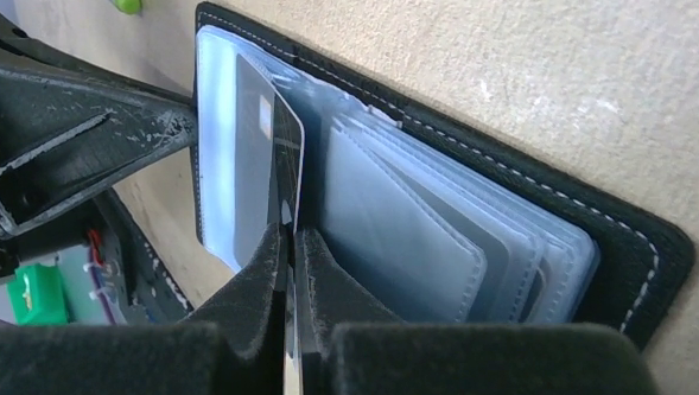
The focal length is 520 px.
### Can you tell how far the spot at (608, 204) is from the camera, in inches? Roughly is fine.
Around 3in.

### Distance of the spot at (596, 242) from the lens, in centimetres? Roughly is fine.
Roughly 9cm.

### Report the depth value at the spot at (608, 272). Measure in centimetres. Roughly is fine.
It's about 9cm away.

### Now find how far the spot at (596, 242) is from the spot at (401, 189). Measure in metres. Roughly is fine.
The distance is about 0.04m.

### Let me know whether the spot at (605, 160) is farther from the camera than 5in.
No

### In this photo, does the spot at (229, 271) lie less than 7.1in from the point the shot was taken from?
No

